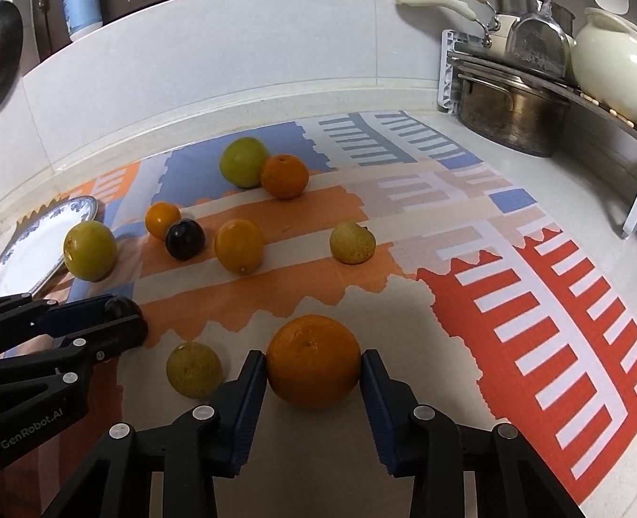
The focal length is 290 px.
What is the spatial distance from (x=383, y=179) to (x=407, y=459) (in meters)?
0.243

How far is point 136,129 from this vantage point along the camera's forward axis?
0.359m

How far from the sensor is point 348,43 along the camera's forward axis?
0.371 metres

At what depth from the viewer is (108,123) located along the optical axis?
0.333 m

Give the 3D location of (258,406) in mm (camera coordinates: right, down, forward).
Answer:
(-21, 52, 92)

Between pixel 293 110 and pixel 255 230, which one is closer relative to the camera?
pixel 255 230

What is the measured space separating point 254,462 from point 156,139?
444mm

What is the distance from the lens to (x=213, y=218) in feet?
0.762

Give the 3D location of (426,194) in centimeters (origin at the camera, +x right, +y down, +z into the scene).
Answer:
(9.5, -5.8, 24.2)

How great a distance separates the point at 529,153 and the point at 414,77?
9.50 inches

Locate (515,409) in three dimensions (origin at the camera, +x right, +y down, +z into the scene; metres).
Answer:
(0.098, 0.072, 0.105)

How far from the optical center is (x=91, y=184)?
0.341 m

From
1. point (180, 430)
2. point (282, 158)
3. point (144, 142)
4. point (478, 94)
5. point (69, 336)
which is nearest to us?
point (180, 430)

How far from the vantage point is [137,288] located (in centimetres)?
17.8

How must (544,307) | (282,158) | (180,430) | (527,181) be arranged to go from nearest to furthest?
1. (180,430)
2. (544,307)
3. (282,158)
4. (527,181)

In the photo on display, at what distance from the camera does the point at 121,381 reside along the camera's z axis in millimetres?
126

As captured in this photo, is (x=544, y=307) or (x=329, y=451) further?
(x=544, y=307)

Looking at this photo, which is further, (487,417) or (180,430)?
(487,417)

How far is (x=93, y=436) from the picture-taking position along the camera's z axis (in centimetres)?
9.9

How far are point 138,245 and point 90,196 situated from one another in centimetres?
17.3

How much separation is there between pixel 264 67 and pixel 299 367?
0.432 m

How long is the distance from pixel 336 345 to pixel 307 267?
3.31 inches

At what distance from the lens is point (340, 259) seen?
18.1 centimetres
